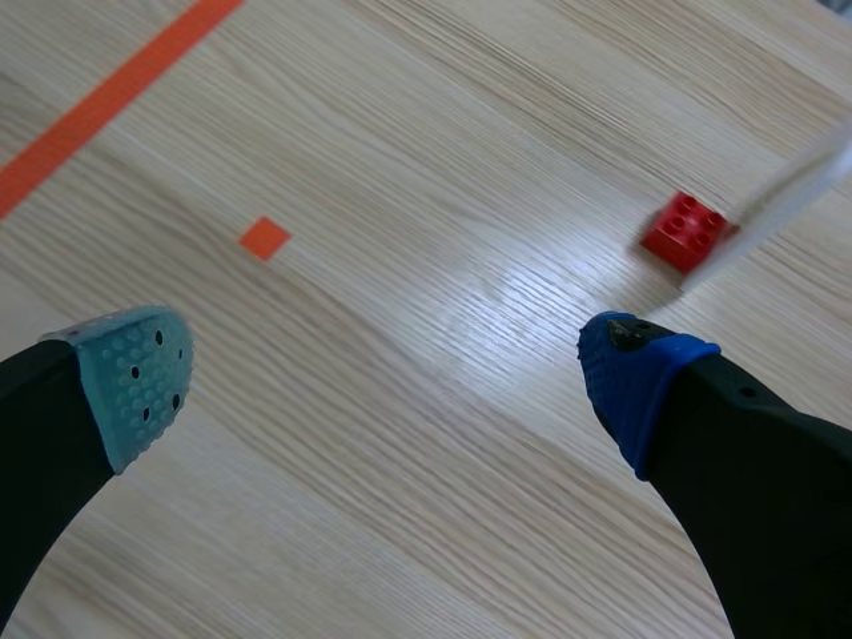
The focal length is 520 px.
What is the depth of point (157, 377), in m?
0.102
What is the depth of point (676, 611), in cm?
26.0
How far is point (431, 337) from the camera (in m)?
0.277
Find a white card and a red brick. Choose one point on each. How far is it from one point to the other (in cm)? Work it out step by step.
White card: at (786, 200), depth ≈ 23.4 cm
Red brick: at (687, 232), depth ≈ 30.0 cm
Offset in the image plane ≈ 1.4 cm
Depth offset = 30.0 - 23.4 = 6.6 cm
Total distance = sqrt(offset in the image plane^2 + depth offset^2) = sqrt(1.4^2 + 6.6^2) = 6.7 cm
